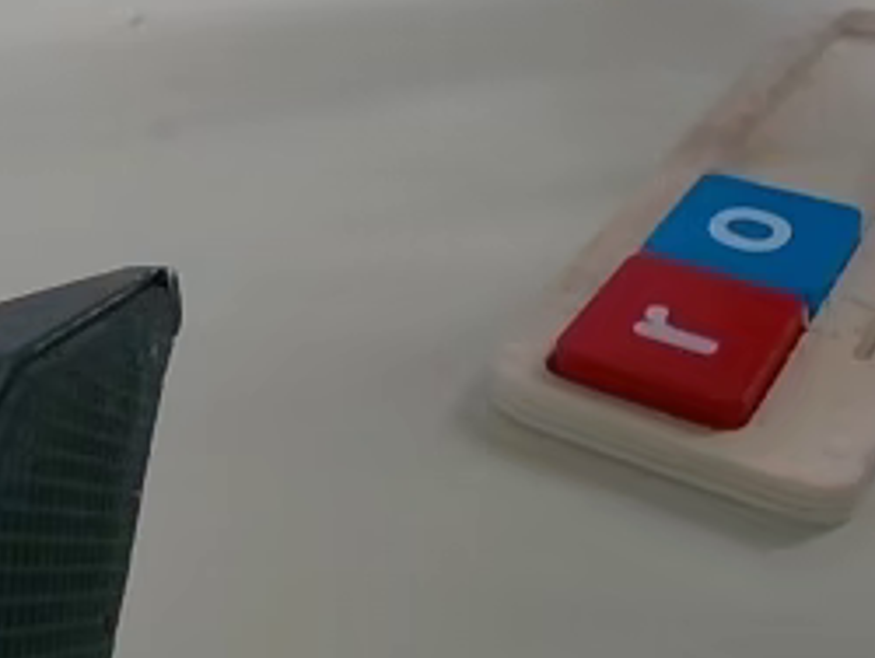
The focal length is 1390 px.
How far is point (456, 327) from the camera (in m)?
0.26
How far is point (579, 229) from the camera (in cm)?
28.7
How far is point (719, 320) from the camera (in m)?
0.23
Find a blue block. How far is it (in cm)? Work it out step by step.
Pixel: (757, 232)
Edges: (680, 203), (844, 265)
Size in pixels = sqrt((844 - 680)**2 + (265 - 203)**2) = 175 px
Physical size ~ 3.4 cm
Distance = focal length * physical size / size in pixels = 1390 * 3.4 / 175 = 27.0 cm
